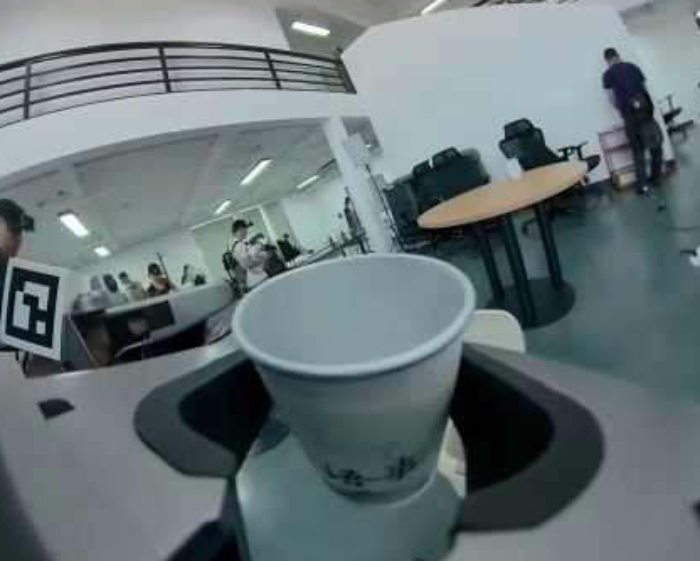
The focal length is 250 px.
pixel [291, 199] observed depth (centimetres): 733.4
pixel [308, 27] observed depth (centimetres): 405.9
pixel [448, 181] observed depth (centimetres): 259.1
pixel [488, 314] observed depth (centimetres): 56.2
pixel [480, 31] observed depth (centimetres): 196.2
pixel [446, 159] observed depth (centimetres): 247.7
